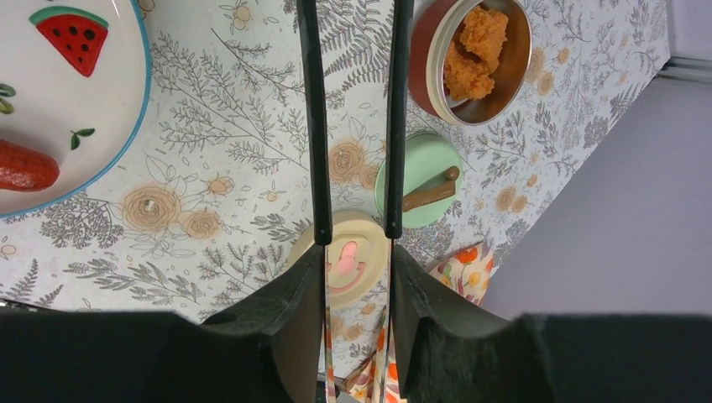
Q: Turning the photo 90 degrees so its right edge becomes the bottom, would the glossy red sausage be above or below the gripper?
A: above
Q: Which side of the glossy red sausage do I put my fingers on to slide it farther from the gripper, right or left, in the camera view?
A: right
